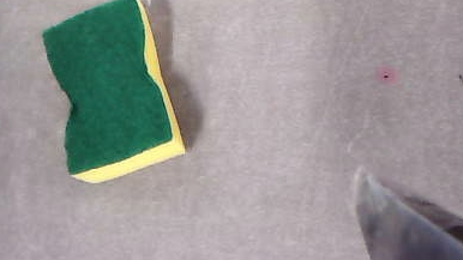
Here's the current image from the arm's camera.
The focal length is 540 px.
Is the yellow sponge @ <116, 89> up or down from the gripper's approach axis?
Down
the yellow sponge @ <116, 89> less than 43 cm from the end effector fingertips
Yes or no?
Yes
